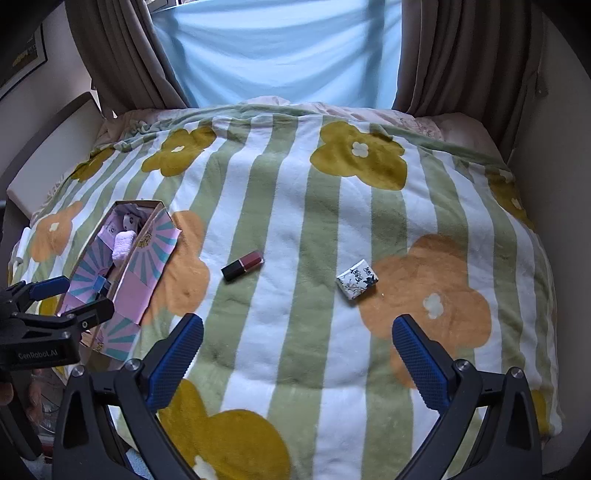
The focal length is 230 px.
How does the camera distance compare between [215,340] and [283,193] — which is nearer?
[215,340]

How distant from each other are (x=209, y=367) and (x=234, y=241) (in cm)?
23.7

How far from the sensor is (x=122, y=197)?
20.00 inches

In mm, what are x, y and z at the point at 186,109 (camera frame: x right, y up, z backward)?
(-437, 577, -721)

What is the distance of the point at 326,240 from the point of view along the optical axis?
0.405m

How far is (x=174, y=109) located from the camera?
74.5 centimetres

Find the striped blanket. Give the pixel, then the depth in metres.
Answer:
(281, 192), 0.456 metres

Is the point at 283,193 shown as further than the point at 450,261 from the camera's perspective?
Yes

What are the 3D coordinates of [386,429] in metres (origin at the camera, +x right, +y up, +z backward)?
(0.131, -0.253, -0.223)

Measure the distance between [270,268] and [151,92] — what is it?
92.2 centimetres

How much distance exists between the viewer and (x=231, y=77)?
72.3 centimetres

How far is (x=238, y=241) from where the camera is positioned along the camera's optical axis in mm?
429

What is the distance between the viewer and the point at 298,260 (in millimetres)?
398

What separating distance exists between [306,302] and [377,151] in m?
0.381

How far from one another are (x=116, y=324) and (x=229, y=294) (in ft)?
0.715

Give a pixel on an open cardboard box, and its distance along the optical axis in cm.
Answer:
(148, 255), 35.5 cm

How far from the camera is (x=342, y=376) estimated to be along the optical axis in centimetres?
29.0

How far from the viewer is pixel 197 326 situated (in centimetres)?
10.5

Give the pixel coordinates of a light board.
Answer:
[55,148]

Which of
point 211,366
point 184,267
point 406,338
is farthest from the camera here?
point 184,267
